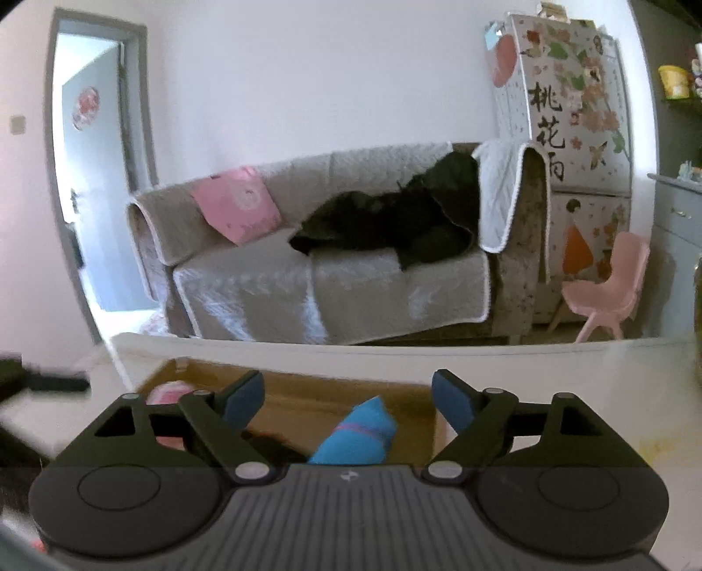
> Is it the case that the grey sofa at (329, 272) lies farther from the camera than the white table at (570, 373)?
Yep.
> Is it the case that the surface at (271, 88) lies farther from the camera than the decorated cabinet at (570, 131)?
Yep.
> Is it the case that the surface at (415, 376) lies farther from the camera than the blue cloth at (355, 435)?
Yep.
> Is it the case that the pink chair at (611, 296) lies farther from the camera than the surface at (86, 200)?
Nope.
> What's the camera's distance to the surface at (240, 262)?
1173 millimetres.
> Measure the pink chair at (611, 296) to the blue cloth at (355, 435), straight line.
1160 millimetres.
